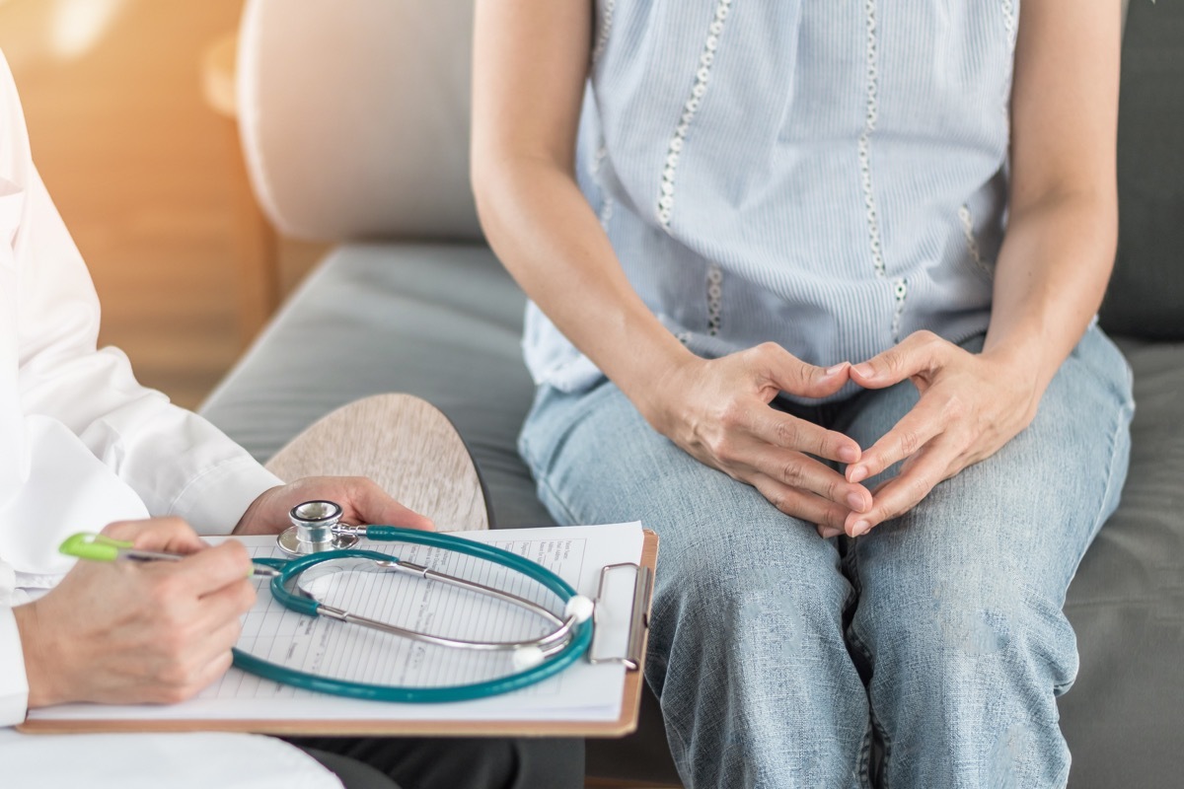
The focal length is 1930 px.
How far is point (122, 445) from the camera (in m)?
1.10
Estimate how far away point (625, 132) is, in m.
1.29
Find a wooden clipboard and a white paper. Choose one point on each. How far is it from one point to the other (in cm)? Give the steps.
Wooden clipboard: pixel (419, 728), depth ≈ 88.0 cm
White paper: pixel (432, 617), depth ≈ 96.4 cm
Gap across the image ≈ 4.0 cm
Depth gap = 96.4 - 88.0 = 8.4 cm
Straight-line distance = √(gap across the image² + depth gap²) = √(4.0² + 8.4²) = 9.3 cm
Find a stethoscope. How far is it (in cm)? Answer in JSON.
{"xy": [339, 555], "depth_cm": 98.7}
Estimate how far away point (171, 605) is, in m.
0.90
